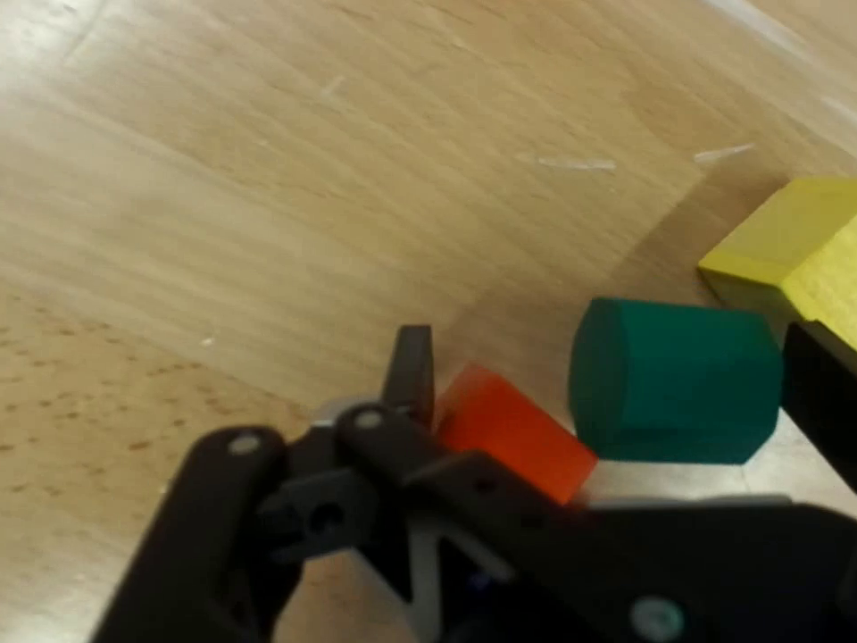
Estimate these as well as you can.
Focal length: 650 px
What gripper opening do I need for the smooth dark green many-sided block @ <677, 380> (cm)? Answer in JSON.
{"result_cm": 5.0}

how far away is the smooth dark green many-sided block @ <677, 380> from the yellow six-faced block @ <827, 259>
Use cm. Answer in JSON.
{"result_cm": 4.8}

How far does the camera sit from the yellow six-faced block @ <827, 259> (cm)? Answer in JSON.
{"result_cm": 15.2}

